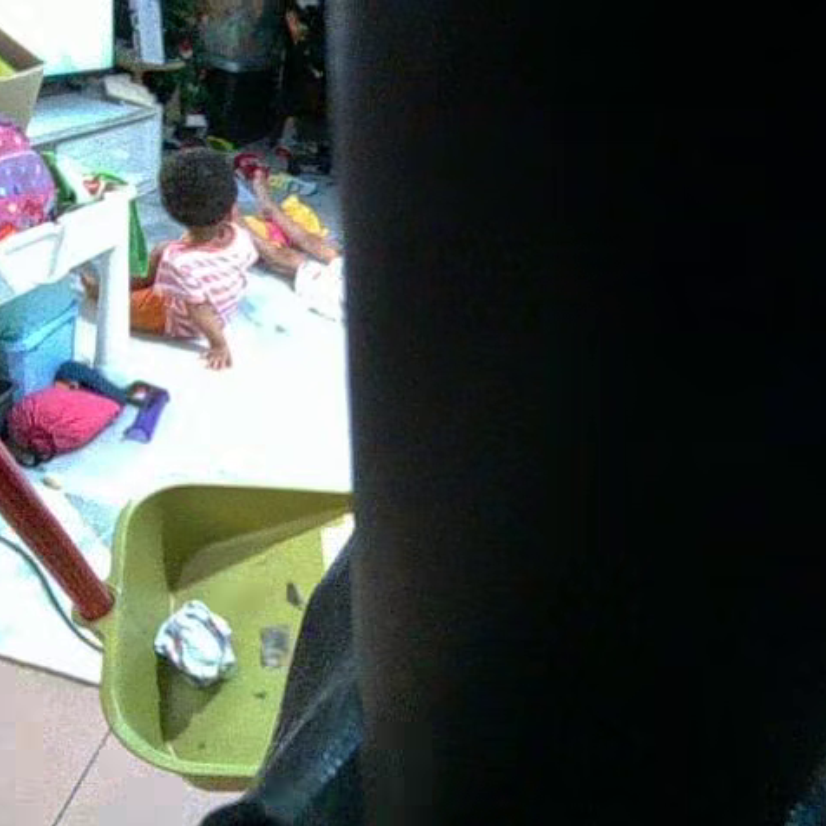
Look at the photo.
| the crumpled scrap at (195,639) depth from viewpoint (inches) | 20.5 |
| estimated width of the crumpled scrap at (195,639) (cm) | 6.2 |
